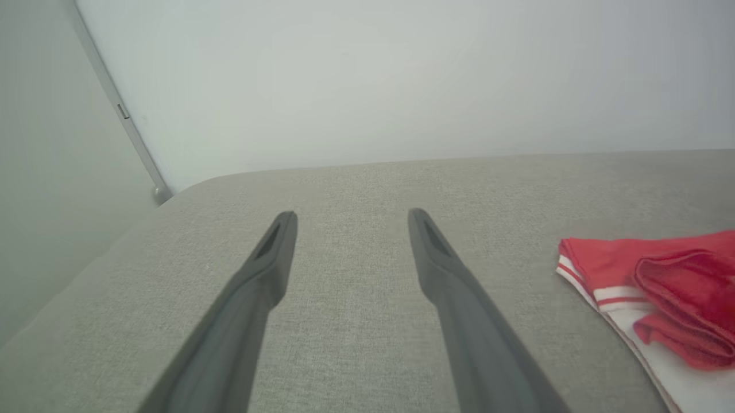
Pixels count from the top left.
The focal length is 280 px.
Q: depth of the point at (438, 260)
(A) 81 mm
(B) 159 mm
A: A
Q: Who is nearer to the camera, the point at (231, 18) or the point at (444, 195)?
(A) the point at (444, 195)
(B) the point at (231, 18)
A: A
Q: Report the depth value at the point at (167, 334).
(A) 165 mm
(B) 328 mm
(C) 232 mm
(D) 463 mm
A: C
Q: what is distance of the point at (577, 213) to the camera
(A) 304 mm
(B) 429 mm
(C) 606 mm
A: A
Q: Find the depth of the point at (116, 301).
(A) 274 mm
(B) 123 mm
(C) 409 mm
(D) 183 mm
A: A
